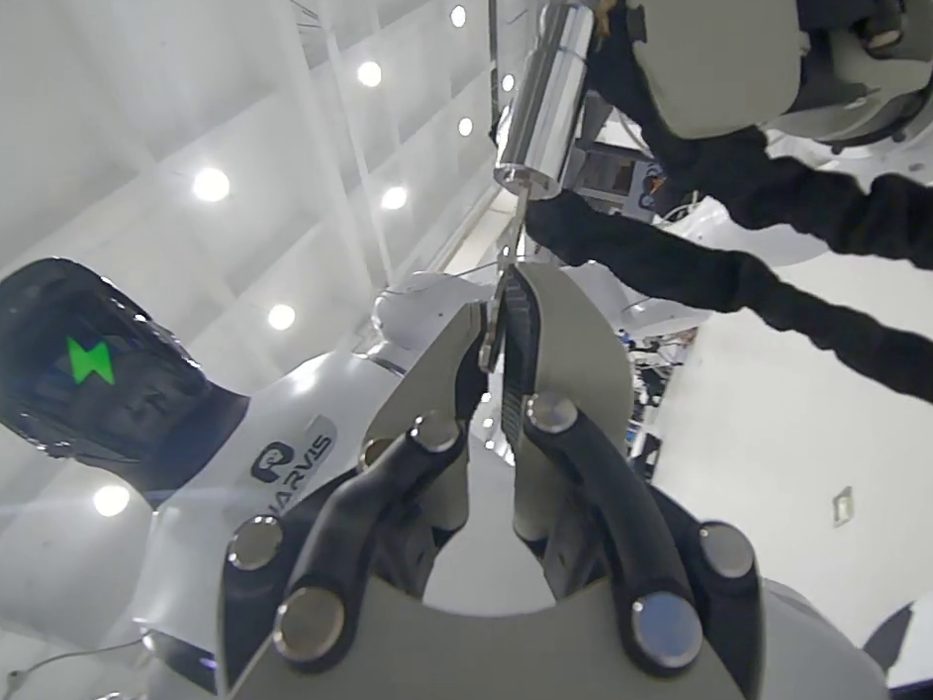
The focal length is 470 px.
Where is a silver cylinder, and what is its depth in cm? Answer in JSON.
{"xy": [541, 91], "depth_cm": 11.7}
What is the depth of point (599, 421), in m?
0.092
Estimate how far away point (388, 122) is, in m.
4.590
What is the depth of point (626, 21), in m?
0.111
